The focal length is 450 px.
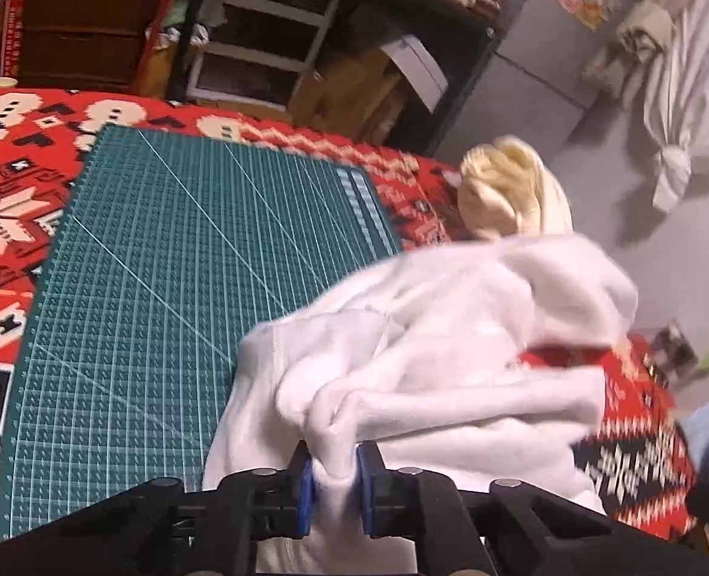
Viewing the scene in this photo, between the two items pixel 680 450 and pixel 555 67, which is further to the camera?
pixel 555 67

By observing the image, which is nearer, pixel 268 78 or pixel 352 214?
pixel 352 214

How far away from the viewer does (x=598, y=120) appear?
153.8 cm

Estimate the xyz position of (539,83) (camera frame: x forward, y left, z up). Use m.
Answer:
(1.430, -0.670, 0.766)

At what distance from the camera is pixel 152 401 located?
8.65 inches

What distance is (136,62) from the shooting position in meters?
1.271

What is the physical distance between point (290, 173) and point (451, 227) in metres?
0.188

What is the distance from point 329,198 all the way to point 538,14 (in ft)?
4.380

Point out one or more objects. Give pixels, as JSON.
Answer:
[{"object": "white garment", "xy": [448, 348]}]

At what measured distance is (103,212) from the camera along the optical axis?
0.303 meters

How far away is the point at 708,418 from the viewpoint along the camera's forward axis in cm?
50.1

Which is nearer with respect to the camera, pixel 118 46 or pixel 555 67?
pixel 118 46

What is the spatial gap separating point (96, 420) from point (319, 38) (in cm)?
171.3

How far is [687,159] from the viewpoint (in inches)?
43.09

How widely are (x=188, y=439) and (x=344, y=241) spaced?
23.1 cm

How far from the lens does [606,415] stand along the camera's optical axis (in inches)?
14.97

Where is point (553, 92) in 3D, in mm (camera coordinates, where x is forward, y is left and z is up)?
(1463, -739, 755)

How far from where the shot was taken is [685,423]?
50.7cm
